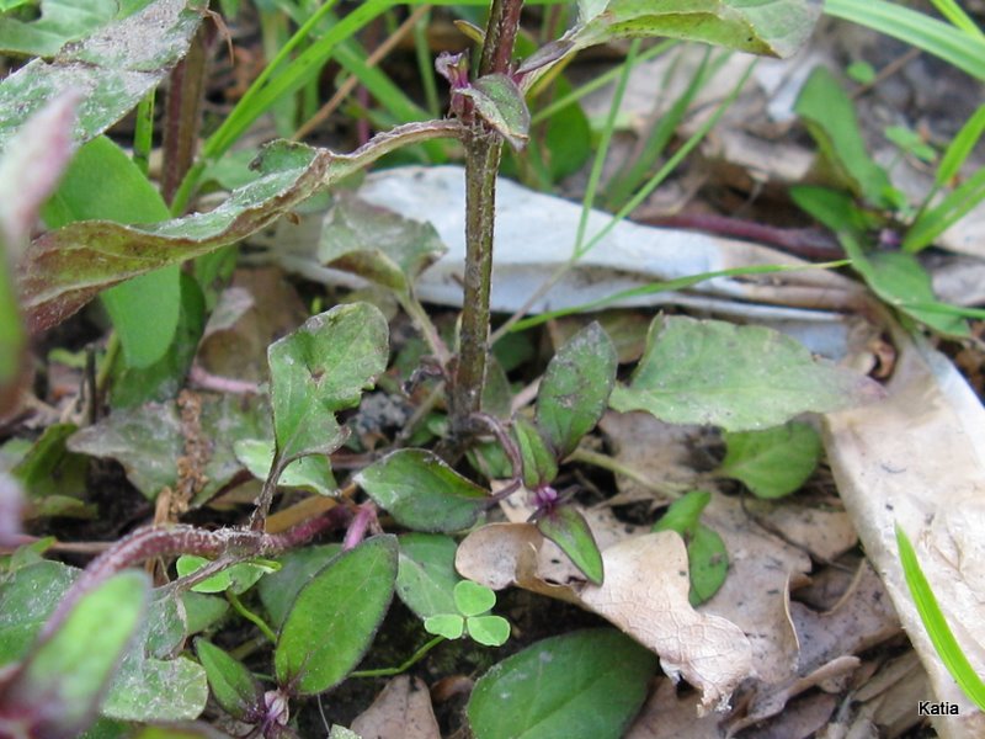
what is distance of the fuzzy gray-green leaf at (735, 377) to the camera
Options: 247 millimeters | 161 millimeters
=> 247 millimeters
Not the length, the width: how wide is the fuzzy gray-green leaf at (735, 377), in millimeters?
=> 16 millimeters
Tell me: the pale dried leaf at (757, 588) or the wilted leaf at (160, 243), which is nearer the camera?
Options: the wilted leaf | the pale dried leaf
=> the wilted leaf
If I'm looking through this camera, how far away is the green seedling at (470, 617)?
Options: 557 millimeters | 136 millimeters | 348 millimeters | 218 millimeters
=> 218 millimeters
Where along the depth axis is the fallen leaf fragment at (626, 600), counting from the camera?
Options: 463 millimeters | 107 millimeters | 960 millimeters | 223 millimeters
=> 223 millimeters
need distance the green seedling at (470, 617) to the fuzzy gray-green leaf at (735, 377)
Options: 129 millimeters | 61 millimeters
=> 61 millimeters
